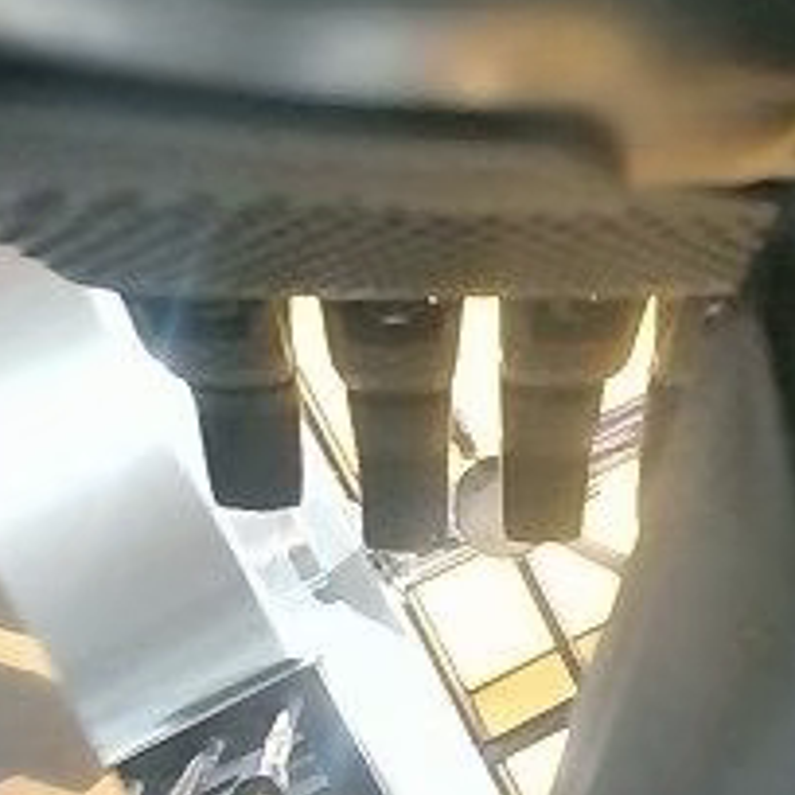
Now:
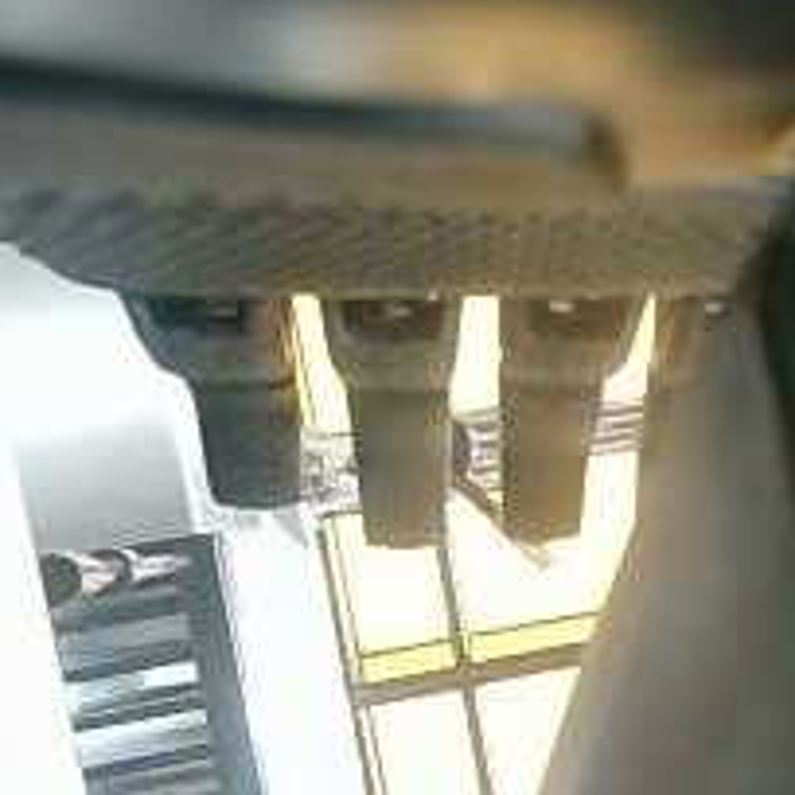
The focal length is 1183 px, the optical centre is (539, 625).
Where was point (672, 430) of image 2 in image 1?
on the gripper
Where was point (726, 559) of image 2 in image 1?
on the gripper
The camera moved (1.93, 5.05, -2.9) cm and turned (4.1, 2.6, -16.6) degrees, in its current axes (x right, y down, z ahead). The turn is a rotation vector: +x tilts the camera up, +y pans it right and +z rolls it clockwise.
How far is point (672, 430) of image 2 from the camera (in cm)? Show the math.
Same point in image 1: it moves with the camera, so can't triangulate
Depth ~ 6.1 cm
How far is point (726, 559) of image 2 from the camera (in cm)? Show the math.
Same point in image 1: it moves with the camera, so can't triangulate
Depth ~ 5.8 cm
